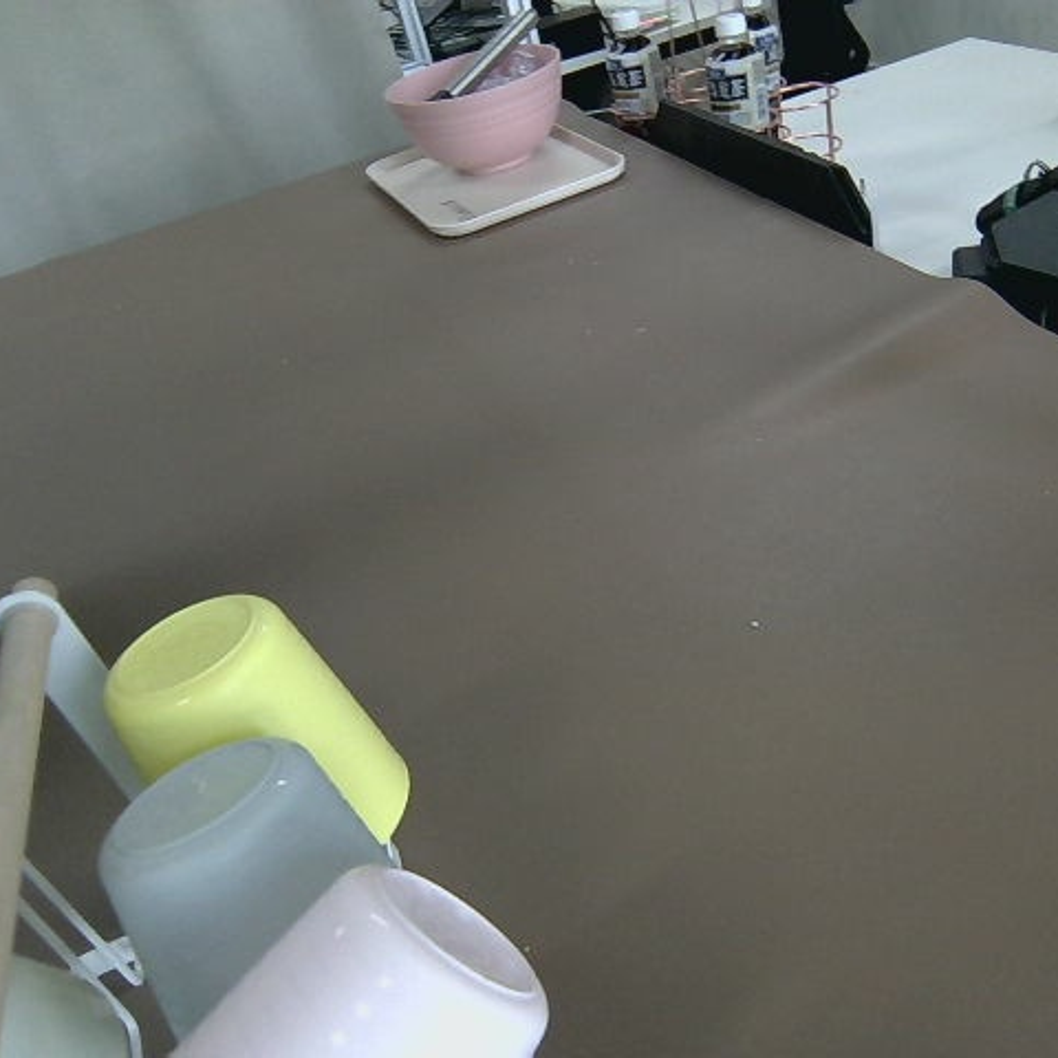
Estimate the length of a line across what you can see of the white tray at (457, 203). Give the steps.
Physical size ~ 25.4 cm
Edge pixels: (395, 198), (621, 163)
Size in the image = sqrt((621 - 395)**2 + (198 - 163)**2) = 229 px
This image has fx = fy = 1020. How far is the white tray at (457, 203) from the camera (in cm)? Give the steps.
Distance = focal length * physical size / size in the image = 1020 * 25.4 / 229 = 113.1 cm
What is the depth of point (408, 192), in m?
1.130
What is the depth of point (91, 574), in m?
0.646
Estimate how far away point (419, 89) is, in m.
1.165
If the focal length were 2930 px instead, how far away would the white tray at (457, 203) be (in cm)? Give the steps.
Distance = focal length * physical size / size in the image = 2930 * 25.4 / 229 = 325.0 cm
